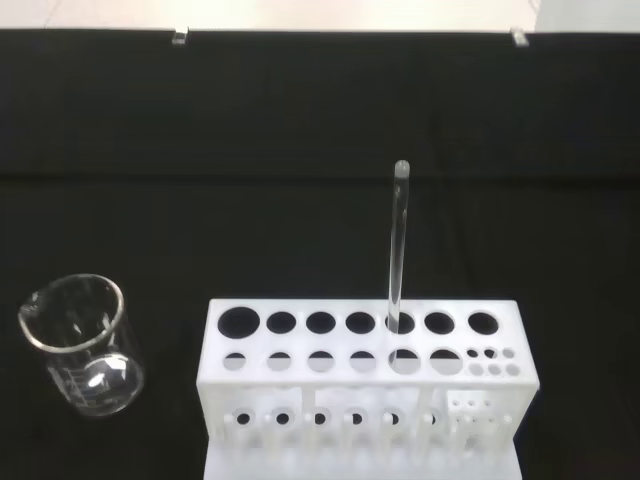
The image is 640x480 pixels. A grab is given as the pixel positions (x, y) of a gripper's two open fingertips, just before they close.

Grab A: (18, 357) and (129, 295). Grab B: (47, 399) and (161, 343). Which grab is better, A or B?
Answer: A

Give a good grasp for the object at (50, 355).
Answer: [[19, 362], [142, 308]]

